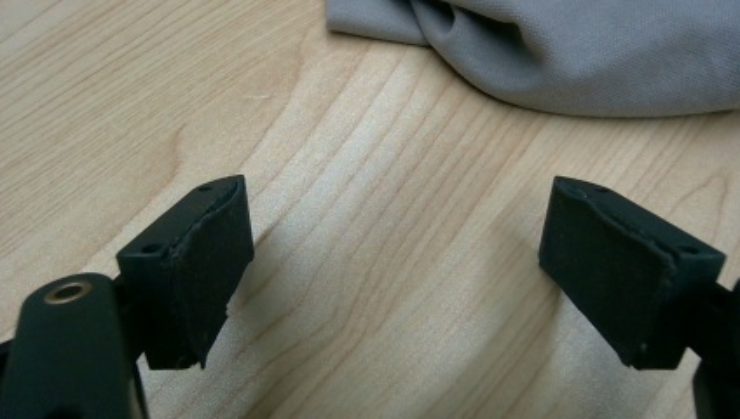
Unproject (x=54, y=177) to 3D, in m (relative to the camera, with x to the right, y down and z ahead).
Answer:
(-0.095, -0.010, 0.113)

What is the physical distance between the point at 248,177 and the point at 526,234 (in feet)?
0.27

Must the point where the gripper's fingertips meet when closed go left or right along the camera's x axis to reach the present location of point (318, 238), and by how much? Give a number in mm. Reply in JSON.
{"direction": "left", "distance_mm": 24}

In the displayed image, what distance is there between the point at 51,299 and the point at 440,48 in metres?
0.12

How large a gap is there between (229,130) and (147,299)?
7.1cm

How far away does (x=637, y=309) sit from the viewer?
0.222ft

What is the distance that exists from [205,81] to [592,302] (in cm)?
13.1

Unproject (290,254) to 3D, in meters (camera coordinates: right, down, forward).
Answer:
(-0.022, 0.012, 0.104)

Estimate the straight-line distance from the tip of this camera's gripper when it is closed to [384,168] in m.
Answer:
0.02

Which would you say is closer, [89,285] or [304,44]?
[89,285]

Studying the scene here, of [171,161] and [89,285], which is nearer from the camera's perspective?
[89,285]

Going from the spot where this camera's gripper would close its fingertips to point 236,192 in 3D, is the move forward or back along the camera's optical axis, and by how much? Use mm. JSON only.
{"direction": "back", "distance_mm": 27}

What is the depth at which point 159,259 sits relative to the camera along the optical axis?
6.1 centimetres

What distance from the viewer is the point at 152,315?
0.209ft

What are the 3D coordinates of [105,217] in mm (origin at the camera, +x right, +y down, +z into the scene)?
(-76, 2, 108)

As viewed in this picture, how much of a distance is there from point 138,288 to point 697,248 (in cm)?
9.2

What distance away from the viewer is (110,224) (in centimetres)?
10.7

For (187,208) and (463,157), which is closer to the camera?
(187,208)

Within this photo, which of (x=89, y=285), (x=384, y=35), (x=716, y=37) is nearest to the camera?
(x=89, y=285)

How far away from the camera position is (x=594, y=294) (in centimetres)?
7.8

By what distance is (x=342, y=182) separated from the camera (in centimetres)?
11.4

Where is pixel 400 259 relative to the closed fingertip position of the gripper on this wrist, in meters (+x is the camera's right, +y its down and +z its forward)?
(-0.002, 0.012, -0.007)

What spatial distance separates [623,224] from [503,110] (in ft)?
0.22

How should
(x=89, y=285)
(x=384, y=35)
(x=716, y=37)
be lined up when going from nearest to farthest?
(x=89, y=285), (x=716, y=37), (x=384, y=35)

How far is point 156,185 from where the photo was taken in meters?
0.11

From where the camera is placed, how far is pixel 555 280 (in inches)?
3.81

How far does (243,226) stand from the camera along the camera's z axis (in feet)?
0.29
